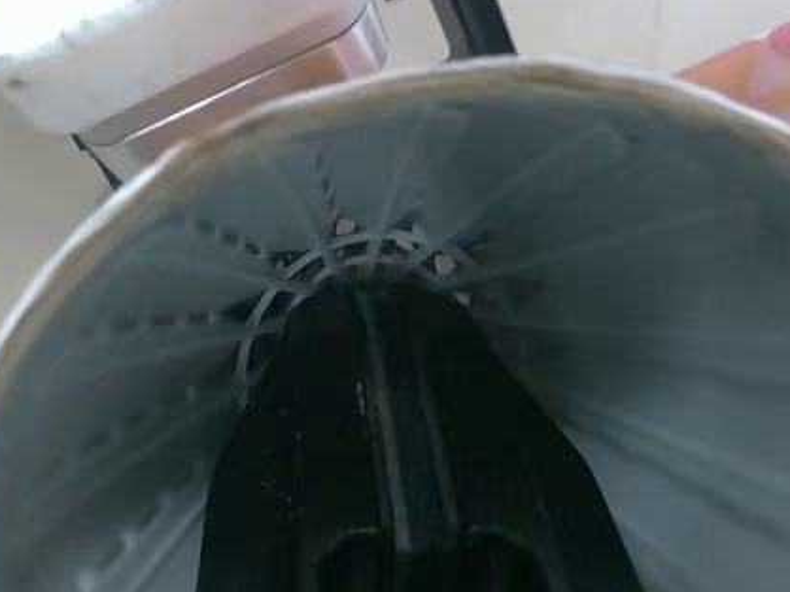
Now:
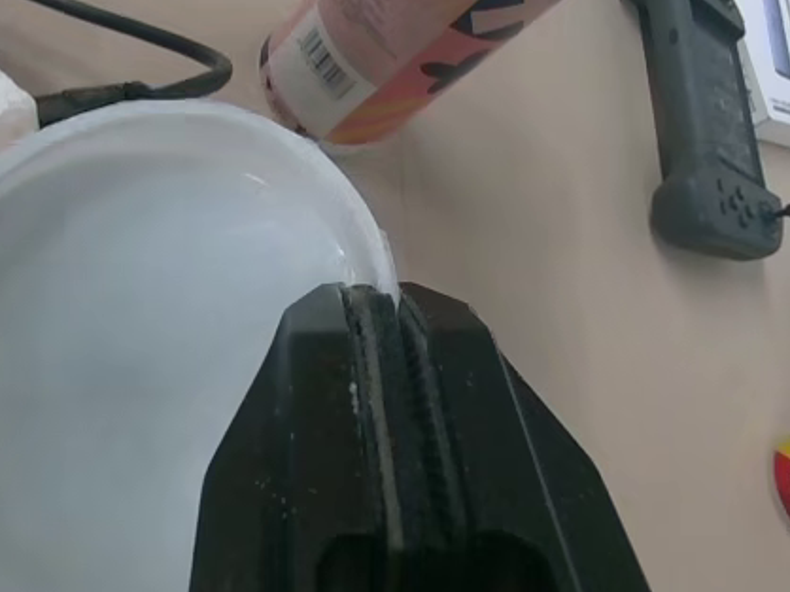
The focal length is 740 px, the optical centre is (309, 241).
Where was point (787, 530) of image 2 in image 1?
out of view
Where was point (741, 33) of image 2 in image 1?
out of view
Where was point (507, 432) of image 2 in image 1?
on the gripper
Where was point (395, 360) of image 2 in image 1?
on the gripper
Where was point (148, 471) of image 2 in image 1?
out of view
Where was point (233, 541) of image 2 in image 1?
on the gripper
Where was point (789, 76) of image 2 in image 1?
out of view
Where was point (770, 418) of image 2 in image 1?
out of view
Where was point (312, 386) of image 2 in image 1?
on the gripper
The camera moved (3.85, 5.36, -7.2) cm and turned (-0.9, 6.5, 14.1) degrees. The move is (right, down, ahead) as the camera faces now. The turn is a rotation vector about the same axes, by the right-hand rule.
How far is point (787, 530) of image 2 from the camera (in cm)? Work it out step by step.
In image 1: out of view, so can't triangulate
Depth ≈ 39.3 cm
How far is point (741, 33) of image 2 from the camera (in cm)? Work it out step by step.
In image 1: out of view, so can't triangulate
Depth ≈ 49.6 cm
